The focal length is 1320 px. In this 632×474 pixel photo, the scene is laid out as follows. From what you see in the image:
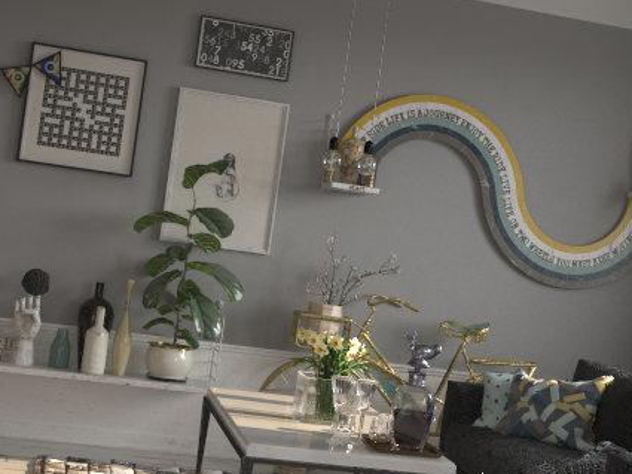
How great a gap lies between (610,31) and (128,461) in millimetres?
3511

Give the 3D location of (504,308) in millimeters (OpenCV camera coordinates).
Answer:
(1048, 396, 7238)

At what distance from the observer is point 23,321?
6.61 metres

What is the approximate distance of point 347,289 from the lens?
279 inches

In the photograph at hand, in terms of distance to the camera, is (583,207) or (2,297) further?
(583,207)

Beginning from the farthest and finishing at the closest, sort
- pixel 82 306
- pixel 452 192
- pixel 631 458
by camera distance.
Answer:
1. pixel 452 192
2. pixel 82 306
3. pixel 631 458

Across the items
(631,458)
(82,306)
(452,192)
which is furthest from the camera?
(452,192)

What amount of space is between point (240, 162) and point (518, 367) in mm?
1911

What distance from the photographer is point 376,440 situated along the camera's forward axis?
4646 mm

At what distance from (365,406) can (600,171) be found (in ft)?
10.8

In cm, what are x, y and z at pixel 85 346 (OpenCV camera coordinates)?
(-114, 55, 659)

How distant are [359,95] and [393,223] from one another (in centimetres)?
71

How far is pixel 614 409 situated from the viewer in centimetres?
587

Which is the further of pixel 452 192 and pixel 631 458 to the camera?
pixel 452 192

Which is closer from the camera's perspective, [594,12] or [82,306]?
[82,306]

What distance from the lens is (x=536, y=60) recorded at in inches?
285

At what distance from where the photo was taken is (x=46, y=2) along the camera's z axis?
679 cm

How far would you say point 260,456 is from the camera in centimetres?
428

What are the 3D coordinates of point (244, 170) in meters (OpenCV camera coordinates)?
(-0.37, -0.35, 6.95)

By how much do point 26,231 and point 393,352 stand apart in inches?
79.9

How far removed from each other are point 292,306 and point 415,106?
4.16 feet

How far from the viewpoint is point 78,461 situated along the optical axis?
246 inches

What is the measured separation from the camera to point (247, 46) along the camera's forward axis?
22.8 feet
